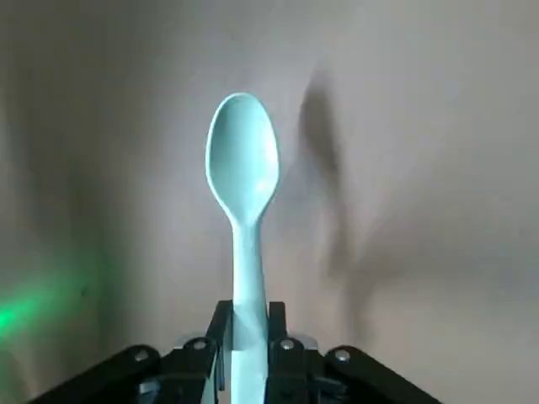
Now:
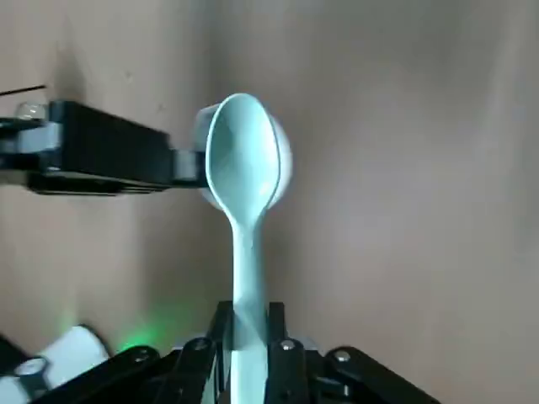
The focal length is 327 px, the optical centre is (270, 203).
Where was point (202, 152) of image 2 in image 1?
moved
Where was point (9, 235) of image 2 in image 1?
out of view
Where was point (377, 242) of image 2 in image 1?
[279, 280]
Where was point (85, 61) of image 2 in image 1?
out of view
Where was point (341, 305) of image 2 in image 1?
hidden
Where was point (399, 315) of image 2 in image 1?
hidden
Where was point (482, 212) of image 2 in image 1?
[467, 269]
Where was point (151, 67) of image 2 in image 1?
out of view
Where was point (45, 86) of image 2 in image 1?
out of view
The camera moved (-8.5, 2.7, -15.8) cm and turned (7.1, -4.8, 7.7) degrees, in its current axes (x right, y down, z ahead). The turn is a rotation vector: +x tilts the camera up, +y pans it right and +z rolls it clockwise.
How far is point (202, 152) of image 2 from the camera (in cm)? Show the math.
Match in image 1: it moved, so can't triangulate
Depth by eye ~ 20.7 cm
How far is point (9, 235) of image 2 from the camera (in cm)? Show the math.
Match in image 1: out of view, so can't triangulate
Depth by eye ~ 71.9 cm
